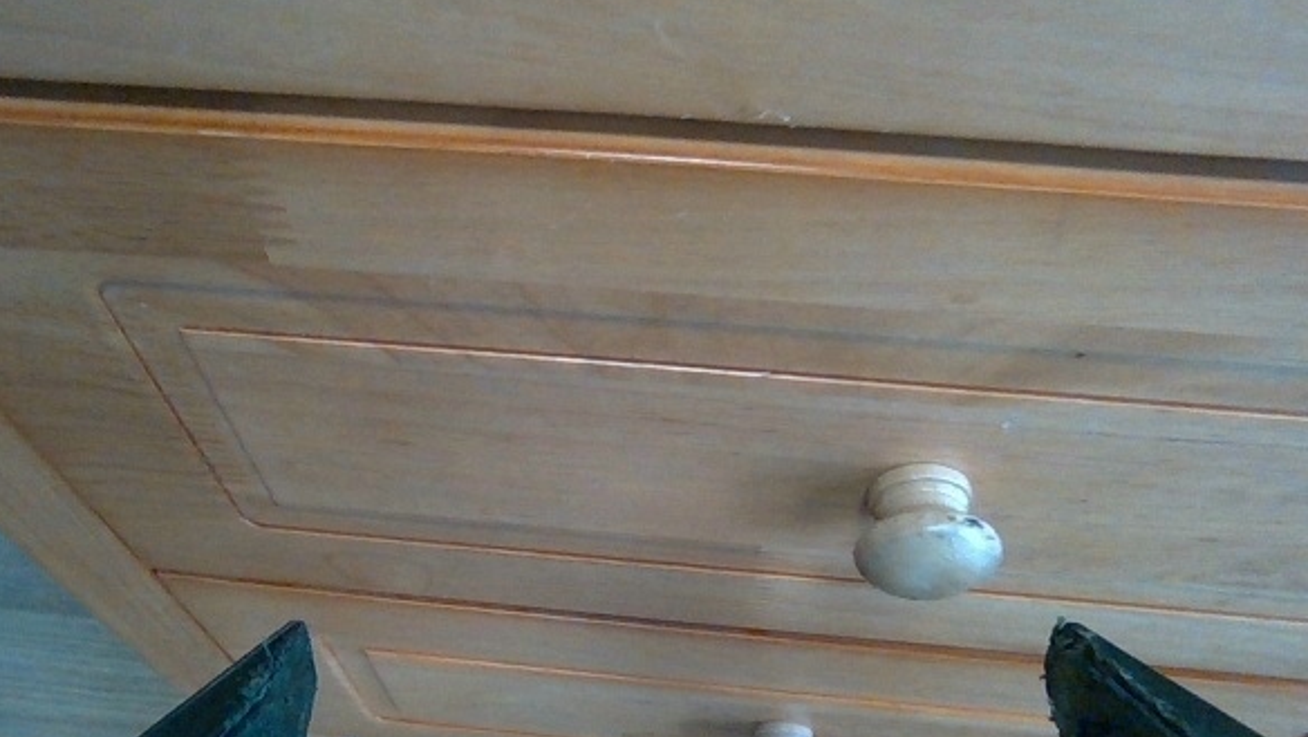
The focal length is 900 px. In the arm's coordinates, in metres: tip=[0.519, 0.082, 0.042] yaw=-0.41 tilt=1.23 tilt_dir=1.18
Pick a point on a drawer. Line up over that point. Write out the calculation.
Drawer: pixel (547, 426)
Going straight down, the gripper lands: below the picture
Offset right in the picture ≈ -0.018 m
Offset up in the picture ≈ 0.061 m
Picture right, in the arm's axes = (cos(yaw), sin(yaw)) = (cos(-0.41), sin(-0.41)) = (0.917, -0.399)
Picture up, in the arm's axes = (-sin(yaw), cos(yaw)) = (0.399, 0.917)
Move = offset right * picture right + offset up * picture up = -0.018 * (0.917, -0.399) + 0.061 * (0.399, 0.917) = (0.008, 0.063) m
Goal = tip + move = (0.519, 0.082) + (0.008, 0.063) = (0.527, 0.145) m
Distance to move = sqrt(0.008^2 + 0.063^2) = 0.064 m
Lined up to begin with (within 0.02 m)? 0.064 >= 0.02, so no
